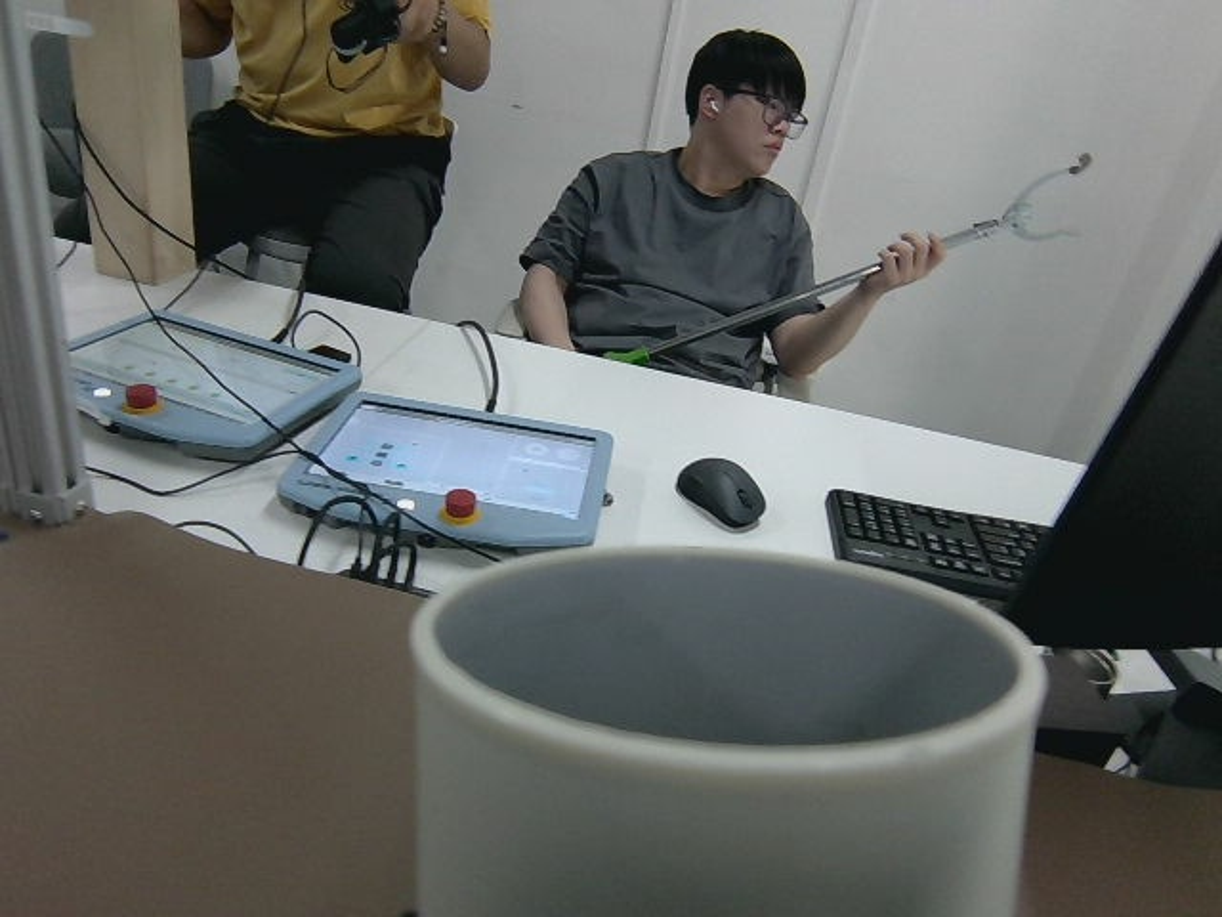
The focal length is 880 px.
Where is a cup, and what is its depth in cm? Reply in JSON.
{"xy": [837, 705], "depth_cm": 14.8}
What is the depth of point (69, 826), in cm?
41.4
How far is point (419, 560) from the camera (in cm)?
77.9
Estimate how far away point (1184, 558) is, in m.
0.565
